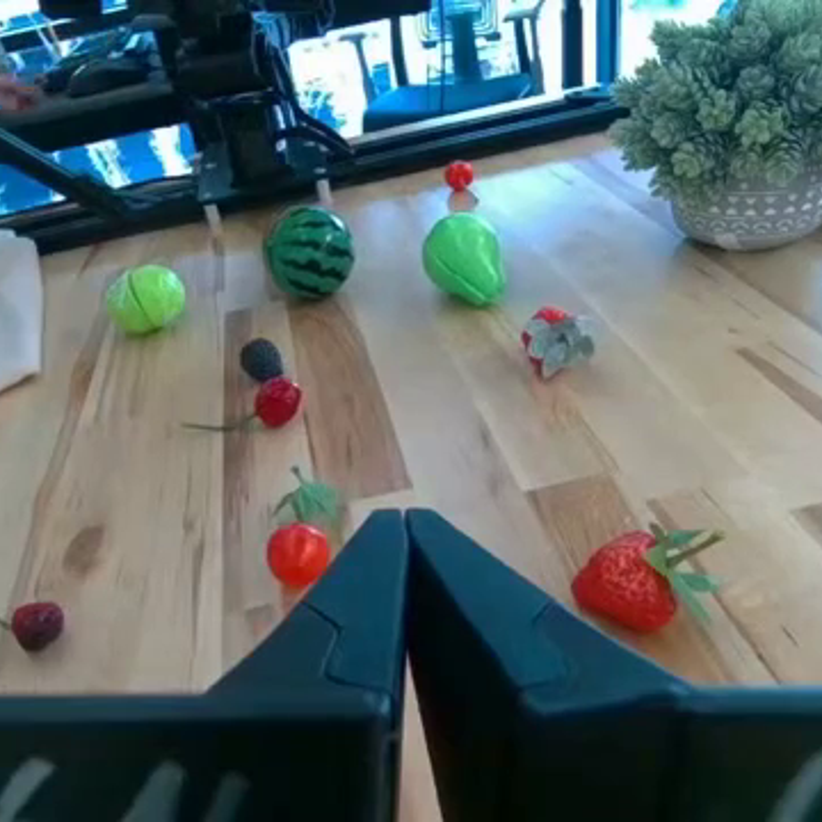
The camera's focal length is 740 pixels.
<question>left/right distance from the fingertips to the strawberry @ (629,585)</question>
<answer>Right 84 mm.</answer>
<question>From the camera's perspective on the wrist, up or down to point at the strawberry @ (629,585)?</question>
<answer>Down.</answer>
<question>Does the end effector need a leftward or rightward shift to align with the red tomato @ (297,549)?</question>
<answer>Left.</answer>
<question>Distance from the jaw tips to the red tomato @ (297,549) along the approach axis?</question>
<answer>About 157 mm.</answer>
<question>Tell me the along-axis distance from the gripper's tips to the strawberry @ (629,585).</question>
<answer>About 113 mm.</answer>
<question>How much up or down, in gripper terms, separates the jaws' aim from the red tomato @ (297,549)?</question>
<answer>Down 96 mm.</answer>
